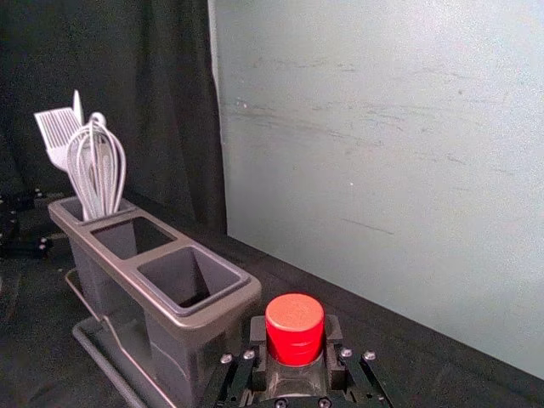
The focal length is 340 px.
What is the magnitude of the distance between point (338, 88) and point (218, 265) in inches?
22.81

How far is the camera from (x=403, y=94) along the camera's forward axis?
0.62 metres

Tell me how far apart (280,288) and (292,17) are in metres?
0.57

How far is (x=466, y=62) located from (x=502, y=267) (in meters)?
0.37

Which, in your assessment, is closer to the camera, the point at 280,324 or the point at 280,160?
the point at 280,324

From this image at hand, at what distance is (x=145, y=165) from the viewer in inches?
36.46

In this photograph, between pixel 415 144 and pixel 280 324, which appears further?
pixel 415 144

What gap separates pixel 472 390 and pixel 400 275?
1.424ft

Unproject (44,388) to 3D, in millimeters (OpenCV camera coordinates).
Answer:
(-221, 179, 323)

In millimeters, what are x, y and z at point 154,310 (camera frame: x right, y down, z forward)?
(-69, 62, 195)

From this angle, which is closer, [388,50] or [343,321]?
[343,321]

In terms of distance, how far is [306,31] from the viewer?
0.71 m

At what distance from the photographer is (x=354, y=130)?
712 mm

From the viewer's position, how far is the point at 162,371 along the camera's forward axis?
0.24 m

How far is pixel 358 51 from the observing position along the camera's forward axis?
65.2 centimetres

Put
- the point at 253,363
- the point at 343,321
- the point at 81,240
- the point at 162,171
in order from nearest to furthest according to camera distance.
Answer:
the point at 253,363, the point at 81,240, the point at 343,321, the point at 162,171

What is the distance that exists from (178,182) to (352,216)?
51.5cm

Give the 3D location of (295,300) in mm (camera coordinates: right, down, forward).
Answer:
(10, 41, 143)

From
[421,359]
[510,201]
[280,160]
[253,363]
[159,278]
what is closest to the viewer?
[253,363]

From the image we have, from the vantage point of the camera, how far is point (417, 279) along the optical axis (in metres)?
0.73

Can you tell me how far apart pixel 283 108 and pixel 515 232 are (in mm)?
538

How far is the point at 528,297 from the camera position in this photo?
60.3 cm

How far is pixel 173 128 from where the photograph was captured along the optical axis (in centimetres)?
91.2
